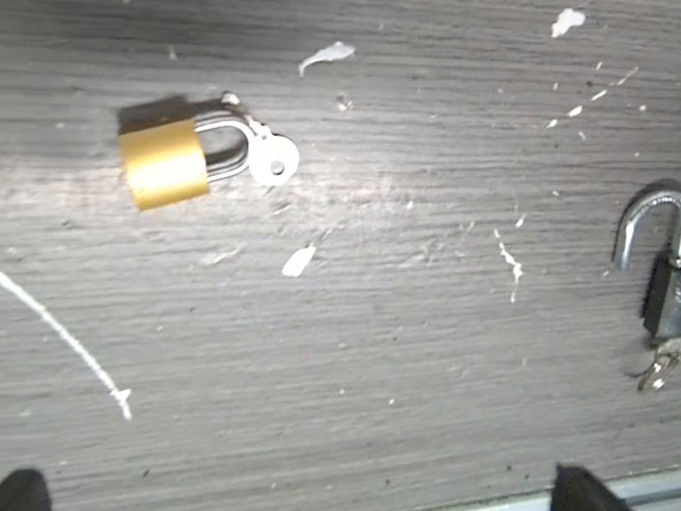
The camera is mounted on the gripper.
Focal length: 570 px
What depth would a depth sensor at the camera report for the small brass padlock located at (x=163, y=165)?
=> It's 14.0 centimetres away.
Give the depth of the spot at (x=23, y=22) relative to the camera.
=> Its depth is about 12.3 centimetres.
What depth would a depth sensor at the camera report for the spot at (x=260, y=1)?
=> Estimated at 13.8 centimetres.
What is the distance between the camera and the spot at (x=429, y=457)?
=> Somewhere near 24.7 centimetres.
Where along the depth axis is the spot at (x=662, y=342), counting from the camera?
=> The camera is 26.0 centimetres from the spot at (x=662, y=342).
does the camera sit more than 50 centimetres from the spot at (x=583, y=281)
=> no
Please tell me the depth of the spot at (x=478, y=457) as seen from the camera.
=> It's 25.7 centimetres away.
